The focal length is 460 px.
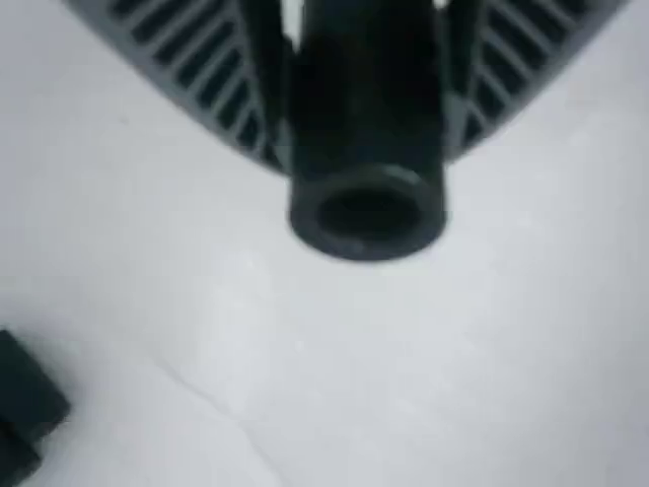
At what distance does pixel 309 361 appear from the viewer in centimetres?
28.8

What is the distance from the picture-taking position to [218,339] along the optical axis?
29.5 centimetres

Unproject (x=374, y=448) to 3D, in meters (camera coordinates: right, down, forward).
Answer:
(0.034, 0.130, 0.282)

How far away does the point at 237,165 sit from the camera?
29.8 centimetres

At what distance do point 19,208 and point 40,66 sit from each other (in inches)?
3.81

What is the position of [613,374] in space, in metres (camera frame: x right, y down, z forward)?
(0.174, 0.082, 0.272)

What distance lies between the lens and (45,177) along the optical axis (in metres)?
0.309

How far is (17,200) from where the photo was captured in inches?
12.22

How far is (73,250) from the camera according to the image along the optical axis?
30.6 centimetres

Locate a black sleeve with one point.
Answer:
(364, 152)

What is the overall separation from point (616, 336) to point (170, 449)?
0.281 meters

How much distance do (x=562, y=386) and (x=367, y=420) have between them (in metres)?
0.117

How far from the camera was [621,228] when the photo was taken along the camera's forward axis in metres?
0.274

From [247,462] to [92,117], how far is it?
0.245 meters

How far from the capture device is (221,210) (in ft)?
0.977
